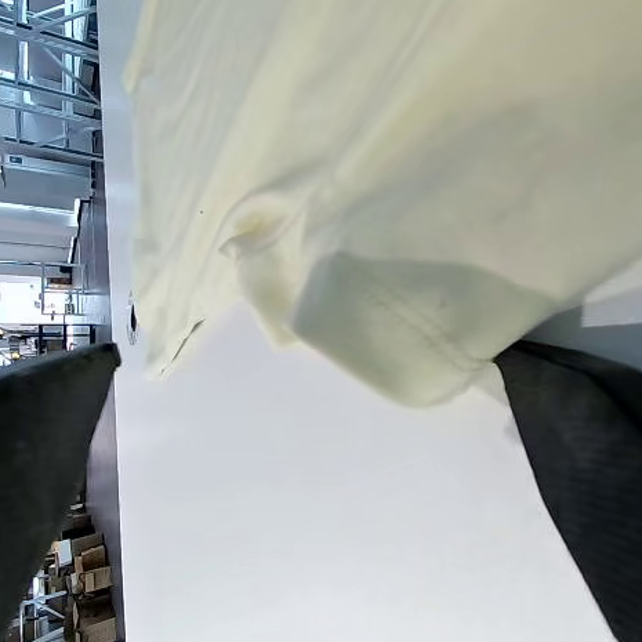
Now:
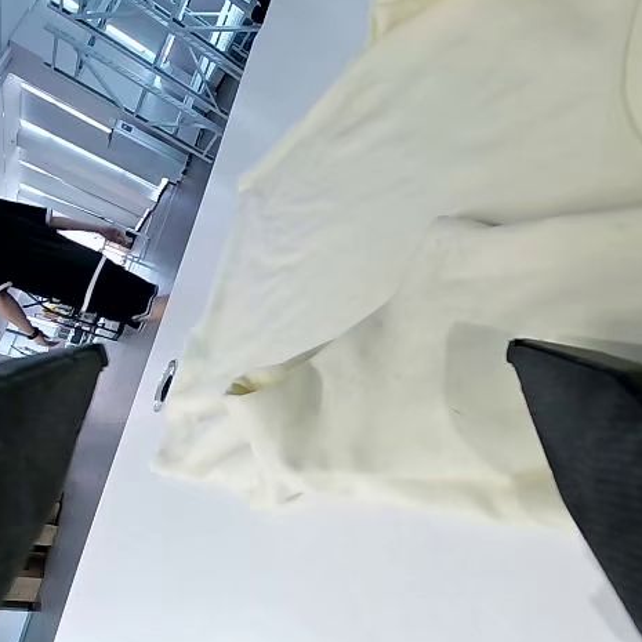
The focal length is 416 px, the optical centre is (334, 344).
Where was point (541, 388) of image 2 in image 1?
on the gripper
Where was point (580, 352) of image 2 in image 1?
on the gripper
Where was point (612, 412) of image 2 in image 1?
on the gripper
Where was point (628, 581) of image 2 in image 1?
on the gripper
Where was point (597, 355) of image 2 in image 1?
on the gripper
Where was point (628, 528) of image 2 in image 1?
on the gripper
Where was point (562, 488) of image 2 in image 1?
on the gripper
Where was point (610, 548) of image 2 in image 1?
on the gripper
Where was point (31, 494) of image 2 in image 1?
on the gripper
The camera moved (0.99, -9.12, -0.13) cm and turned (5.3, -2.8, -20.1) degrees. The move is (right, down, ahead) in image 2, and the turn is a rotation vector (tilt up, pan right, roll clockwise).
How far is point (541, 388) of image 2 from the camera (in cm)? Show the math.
Match in image 1: it moves with the camera, so can't triangulate
Estimated depth ≈ 8.4 cm
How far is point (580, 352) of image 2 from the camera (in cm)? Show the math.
Match in image 1: it moves with the camera, so can't triangulate
Estimated depth ≈ 7.6 cm
